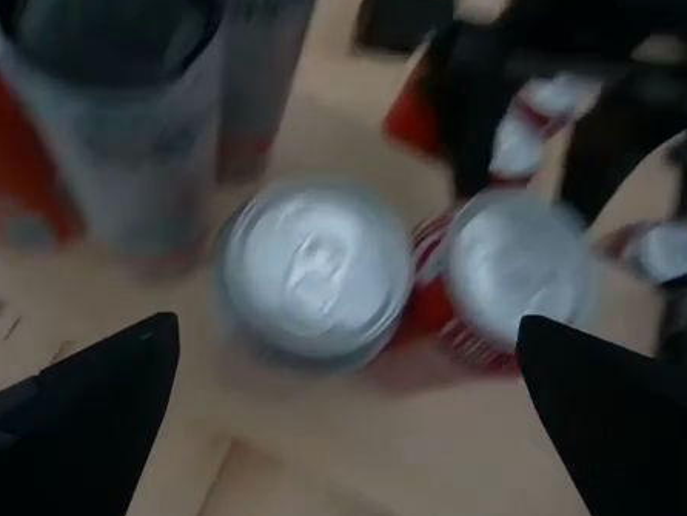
Q: If your gaze crosses the photo side to side and lands on the silver can at [111, 65] earlier than the silver-topped can at [313, 241], which edge is it heading toward, right or left?
A: right
Q: In a mirror-image copy of this picture, where would the silver-topped can at [313, 241] be relative to the silver can at [111, 65]: right or left?
A: left
Q: Which has less clearance from the photo's bottom edge, the silver can at [111, 65] or the silver-topped can at [313, 241]?
A: the silver-topped can
